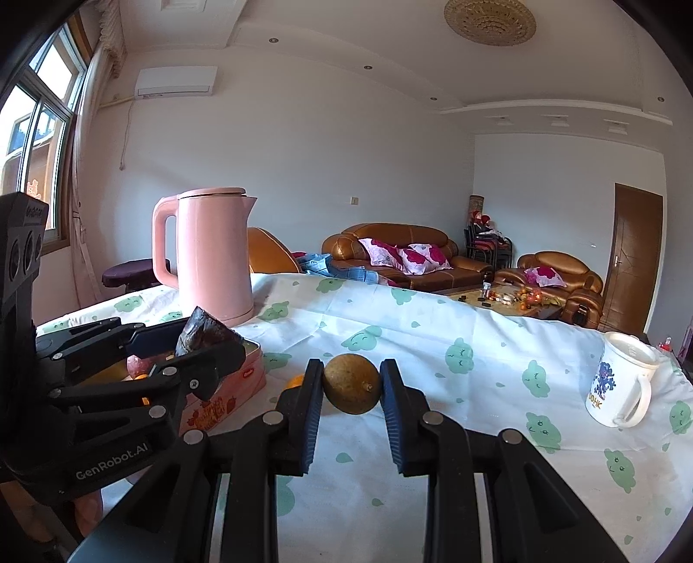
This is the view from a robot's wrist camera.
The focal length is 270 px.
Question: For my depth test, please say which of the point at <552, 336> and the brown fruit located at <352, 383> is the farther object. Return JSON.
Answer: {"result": "point at <552, 336>"}

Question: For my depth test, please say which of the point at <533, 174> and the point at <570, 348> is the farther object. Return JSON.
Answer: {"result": "point at <533, 174>"}

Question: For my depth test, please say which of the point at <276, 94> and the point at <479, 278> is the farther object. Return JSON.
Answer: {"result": "point at <479, 278>"}

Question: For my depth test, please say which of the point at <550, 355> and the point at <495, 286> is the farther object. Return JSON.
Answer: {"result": "point at <495, 286>"}

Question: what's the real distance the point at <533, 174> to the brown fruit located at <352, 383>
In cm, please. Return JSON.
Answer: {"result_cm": 467.5}

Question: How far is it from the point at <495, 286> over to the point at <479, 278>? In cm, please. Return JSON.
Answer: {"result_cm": 99.1}

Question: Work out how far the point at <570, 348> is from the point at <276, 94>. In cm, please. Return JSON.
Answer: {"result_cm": 302.8}

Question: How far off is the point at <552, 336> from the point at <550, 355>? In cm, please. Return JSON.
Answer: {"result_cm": 3.3}

